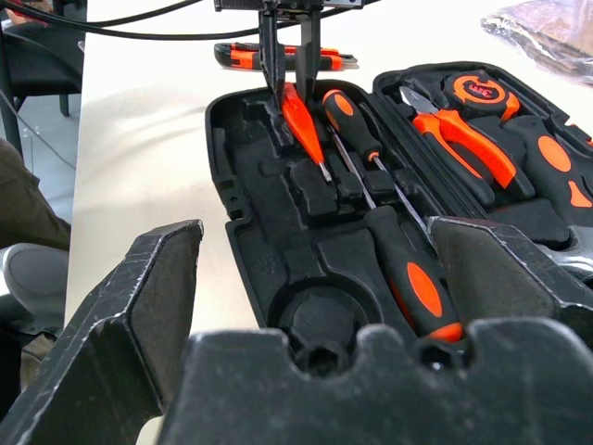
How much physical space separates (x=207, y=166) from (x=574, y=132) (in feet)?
0.955

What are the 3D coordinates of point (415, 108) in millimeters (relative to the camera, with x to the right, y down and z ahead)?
(104, -95, 314)

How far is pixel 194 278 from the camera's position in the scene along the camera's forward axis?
0.303ft

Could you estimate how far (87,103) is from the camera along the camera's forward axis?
0.336 meters

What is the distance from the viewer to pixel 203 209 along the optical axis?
258mm

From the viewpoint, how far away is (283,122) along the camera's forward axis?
0.293m

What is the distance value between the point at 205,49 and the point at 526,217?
0.360 m

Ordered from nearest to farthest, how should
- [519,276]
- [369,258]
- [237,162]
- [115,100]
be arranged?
[519,276] → [369,258] → [237,162] → [115,100]

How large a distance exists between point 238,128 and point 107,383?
0.262 m

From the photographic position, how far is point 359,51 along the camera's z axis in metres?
0.428

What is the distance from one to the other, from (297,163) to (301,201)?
34 millimetres

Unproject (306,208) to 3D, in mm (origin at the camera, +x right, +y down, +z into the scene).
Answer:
(8, -7, 240)

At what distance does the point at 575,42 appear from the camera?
15.43 inches

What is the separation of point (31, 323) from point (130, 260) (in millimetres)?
372

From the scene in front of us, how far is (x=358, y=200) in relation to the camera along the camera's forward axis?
24.5 cm

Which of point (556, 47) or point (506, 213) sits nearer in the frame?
point (506, 213)

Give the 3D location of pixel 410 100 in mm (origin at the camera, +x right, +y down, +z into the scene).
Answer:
(103, -104, 322)

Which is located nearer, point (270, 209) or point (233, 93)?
point (270, 209)

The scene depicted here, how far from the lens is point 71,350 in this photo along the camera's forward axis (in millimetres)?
54

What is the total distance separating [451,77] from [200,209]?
0.860ft

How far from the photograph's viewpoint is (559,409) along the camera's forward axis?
42 mm

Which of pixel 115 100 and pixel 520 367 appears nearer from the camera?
pixel 520 367

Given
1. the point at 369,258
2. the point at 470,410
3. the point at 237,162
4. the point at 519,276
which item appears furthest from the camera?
the point at 237,162
